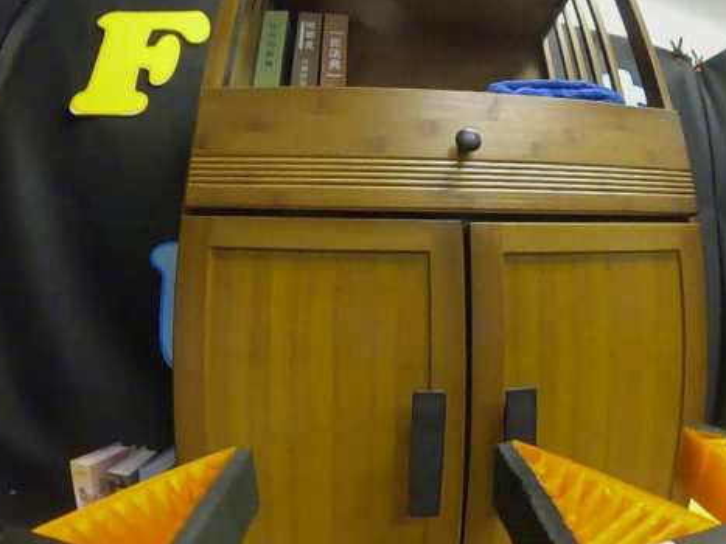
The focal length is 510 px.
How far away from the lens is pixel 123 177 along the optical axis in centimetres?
89.7

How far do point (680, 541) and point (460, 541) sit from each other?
1.558ft

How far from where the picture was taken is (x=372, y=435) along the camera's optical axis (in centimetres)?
45.8

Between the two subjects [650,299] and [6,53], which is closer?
[650,299]

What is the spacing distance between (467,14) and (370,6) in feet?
0.651

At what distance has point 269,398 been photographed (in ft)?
1.493

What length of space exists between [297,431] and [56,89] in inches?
38.10

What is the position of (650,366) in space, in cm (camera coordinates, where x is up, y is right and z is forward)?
(-12.6, 31.3, 47.4)

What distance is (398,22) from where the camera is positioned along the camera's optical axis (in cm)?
89.3

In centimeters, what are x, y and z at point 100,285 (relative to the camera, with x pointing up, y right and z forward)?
(-4.2, -51.0, 87.3)

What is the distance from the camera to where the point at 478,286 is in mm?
475

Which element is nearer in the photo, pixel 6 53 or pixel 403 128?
pixel 403 128

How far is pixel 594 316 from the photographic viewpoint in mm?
477

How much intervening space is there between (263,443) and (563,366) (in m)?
0.309

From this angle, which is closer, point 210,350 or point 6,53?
point 210,350

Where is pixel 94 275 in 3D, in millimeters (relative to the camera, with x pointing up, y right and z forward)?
(-22, -523, 870)

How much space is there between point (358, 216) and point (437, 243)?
3.27 inches

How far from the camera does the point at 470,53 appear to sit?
923 mm

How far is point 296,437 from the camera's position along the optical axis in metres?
0.453

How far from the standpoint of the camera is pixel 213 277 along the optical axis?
46.4 cm

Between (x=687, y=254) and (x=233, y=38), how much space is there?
2.265 feet
